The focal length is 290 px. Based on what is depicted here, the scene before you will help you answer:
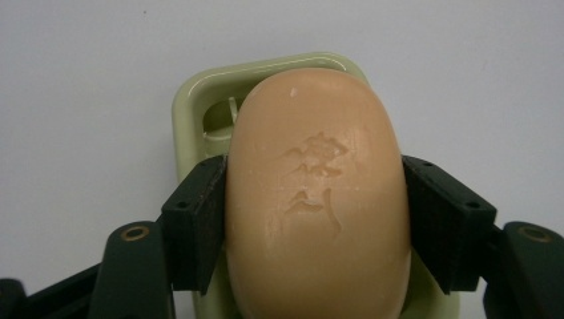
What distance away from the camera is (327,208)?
0.243 feet

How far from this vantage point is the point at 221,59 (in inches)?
6.62

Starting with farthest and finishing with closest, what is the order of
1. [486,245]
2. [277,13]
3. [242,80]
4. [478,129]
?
[277,13] > [478,129] > [242,80] > [486,245]

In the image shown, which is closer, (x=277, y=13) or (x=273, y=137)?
(x=273, y=137)

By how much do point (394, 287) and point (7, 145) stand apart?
183 mm

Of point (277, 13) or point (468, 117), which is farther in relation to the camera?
point (277, 13)

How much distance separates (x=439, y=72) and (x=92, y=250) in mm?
203

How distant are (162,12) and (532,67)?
0.758 ft

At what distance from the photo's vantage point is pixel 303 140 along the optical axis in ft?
0.26

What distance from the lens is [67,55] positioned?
16.5 cm

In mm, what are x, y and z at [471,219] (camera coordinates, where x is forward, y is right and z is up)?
(65, 43, -14)

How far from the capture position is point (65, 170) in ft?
0.45

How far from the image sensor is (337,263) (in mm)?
71

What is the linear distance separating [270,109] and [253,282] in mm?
48

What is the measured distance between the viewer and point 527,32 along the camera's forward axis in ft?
0.61

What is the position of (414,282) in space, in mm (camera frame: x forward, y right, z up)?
(85, 39, -36)

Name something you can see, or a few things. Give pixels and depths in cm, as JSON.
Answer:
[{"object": "peach-coloured soap bar", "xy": [318, 200], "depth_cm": 7.5}, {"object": "pale green soap dish", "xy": [193, 105], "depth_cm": 12.0}]

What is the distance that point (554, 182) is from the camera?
144 millimetres
